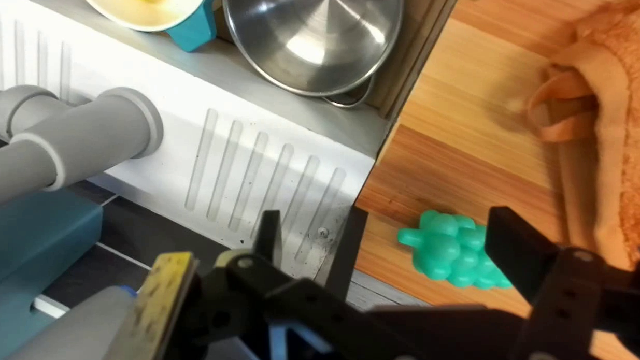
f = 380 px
The nearer to the camera, of the steel bowl near (313, 41) and the tap near (98, 131), is the tap.
For the grapes near (452, 250) versus the white ribbed ledge near (243, 171), the deeper object is the white ribbed ledge.
From where the picture was taken, the spot at (233, 76) is about 0.271 meters away.
From the lens, the spot at (155, 54) is about 0.251 meters away.
